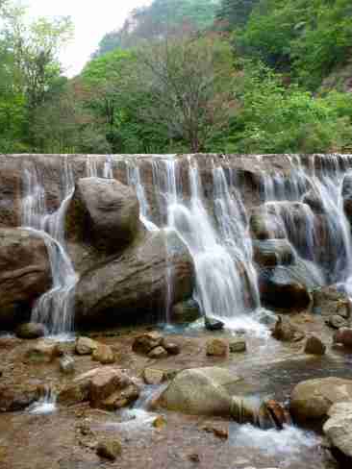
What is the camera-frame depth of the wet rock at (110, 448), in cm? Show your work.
Opposite edges: (95, 449), (121, 449)
Physical size across the line of sight ≈ 27.4 cm
Size in the image = 121 − 95 = 26 px
Focal length ≈ 420 px
Depth = focal length × physical size / size in the image = 420 × 27.4 / 26 = 442.6 cm
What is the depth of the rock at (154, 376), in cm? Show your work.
Opposite edges: (141, 376), (164, 376)
Physical size across the line of sight ≈ 34.2 cm
Size in the image = 164 − 141 = 23 px
Depth = focal length × physical size / size in the image = 420 × 34.2 / 23 = 624.5 cm
